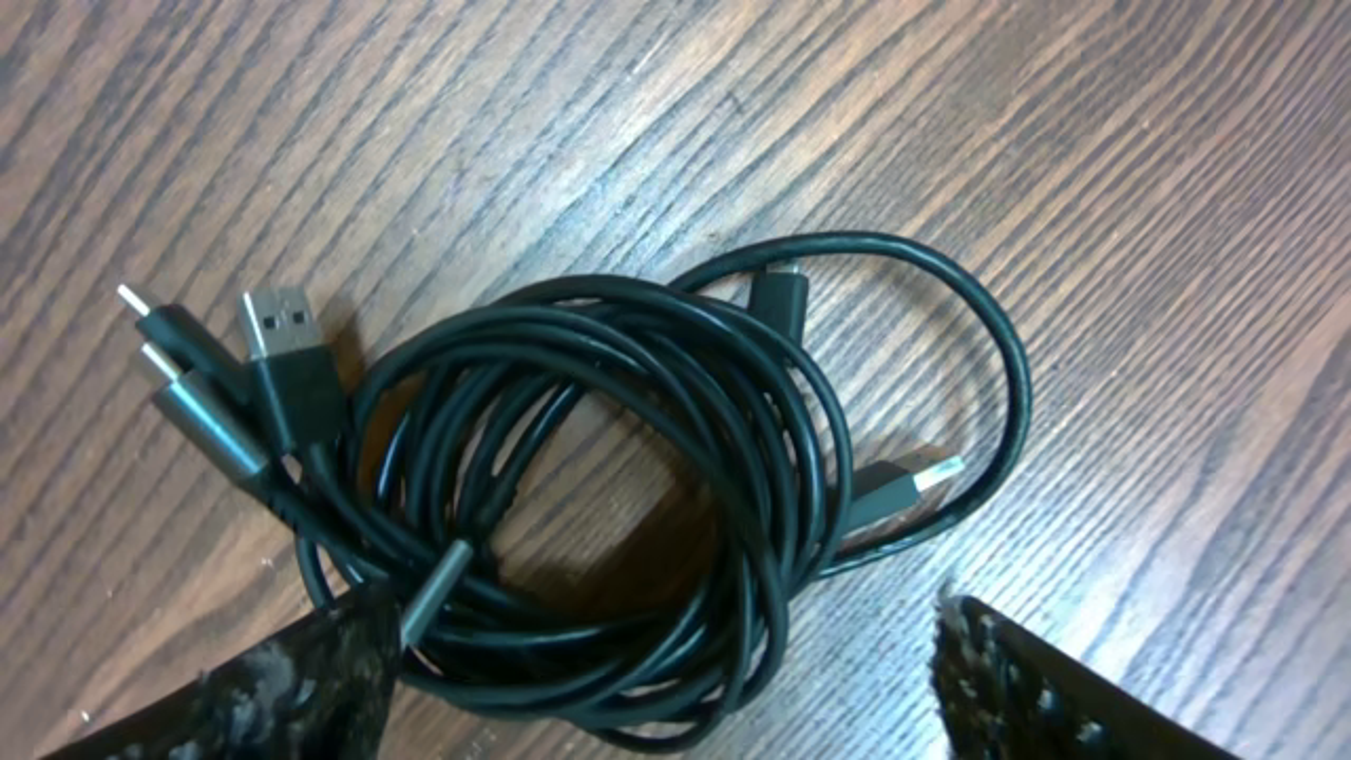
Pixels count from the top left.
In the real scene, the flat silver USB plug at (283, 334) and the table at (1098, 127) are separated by 19 centimetres, point to point.
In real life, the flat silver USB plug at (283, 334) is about 3 centimetres long.
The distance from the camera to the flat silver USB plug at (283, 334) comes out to 13 centimetres.
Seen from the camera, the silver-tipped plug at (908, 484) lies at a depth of 15 centimetres.
